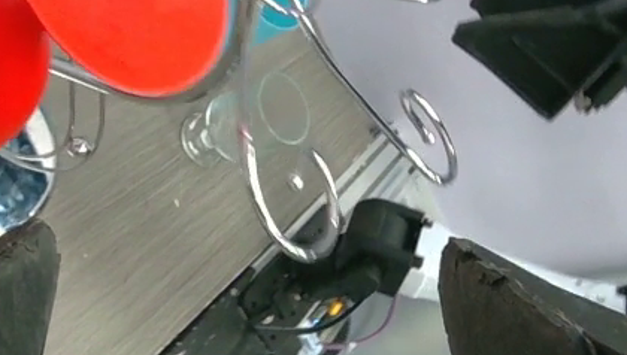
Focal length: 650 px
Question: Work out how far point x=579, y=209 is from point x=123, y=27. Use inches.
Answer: It's about 31.6 in.

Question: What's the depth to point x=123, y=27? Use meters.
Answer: Estimated at 0.169 m.

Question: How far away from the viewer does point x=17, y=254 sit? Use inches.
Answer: 4.7 in.

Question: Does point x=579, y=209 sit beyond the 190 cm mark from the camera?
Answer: Nope.

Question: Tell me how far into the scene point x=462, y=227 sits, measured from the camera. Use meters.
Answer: That's 0.959 m.

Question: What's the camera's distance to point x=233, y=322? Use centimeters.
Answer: Roughly 62.2 cm from the viewpoint.

